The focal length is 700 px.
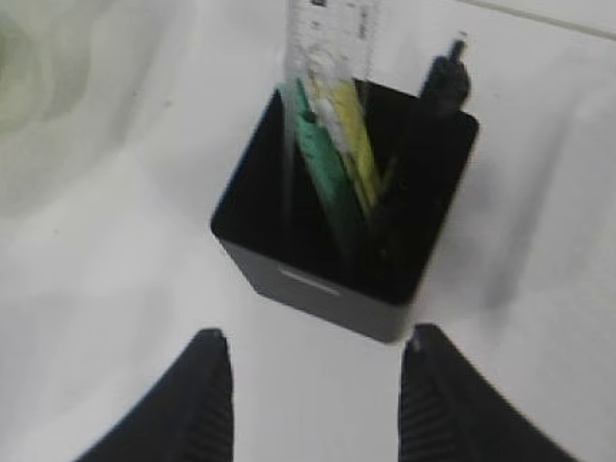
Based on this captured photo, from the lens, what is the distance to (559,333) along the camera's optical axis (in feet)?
1.03

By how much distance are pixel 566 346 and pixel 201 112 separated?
0.691 feet

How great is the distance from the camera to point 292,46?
8.94 inches

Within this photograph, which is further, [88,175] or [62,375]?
[88,175]

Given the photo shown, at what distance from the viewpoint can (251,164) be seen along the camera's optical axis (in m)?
0.25

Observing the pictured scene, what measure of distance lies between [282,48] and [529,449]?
31.8 centimetres

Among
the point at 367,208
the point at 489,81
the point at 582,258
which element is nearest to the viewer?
the point at 367,208

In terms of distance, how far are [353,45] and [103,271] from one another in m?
0.19

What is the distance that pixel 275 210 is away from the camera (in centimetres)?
25.4

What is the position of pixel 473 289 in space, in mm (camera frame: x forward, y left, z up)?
(324, -76, -27)

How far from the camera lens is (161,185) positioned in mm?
356

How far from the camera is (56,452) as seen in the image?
325 millimetres

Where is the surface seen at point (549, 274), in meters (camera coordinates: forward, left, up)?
(0.321, -0.110, -0.020)

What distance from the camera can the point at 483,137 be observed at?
0.34 meters

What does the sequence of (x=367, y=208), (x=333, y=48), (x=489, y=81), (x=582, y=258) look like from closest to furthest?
(x=333, y=48) < (x=367, y=208) < (x=582, y=258) < (x=489, y=81)

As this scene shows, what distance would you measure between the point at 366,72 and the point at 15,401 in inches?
8.96

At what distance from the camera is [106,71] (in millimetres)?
380

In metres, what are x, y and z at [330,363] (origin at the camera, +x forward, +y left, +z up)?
(0.322, -0.010, -0.060)

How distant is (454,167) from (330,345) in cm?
11.9

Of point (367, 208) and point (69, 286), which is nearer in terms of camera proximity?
point (367, 208)

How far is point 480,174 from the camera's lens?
1.108 feet

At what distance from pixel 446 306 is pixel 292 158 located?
112mm

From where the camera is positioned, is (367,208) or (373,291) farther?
(367,208)
